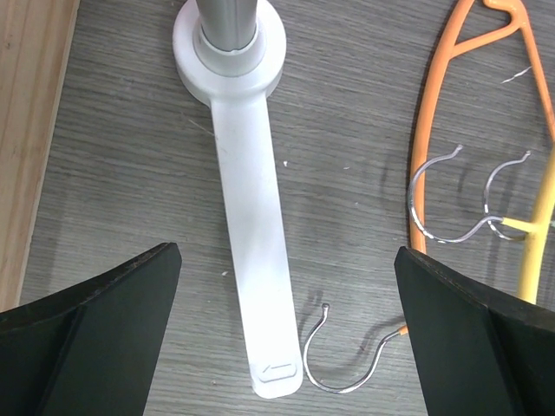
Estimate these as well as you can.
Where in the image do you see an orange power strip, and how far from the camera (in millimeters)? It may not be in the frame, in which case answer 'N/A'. N/A
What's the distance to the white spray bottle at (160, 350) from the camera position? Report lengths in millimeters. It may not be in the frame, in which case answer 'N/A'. N/A
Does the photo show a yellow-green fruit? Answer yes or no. No.
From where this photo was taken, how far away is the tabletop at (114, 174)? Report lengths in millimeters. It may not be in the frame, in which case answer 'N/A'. 210
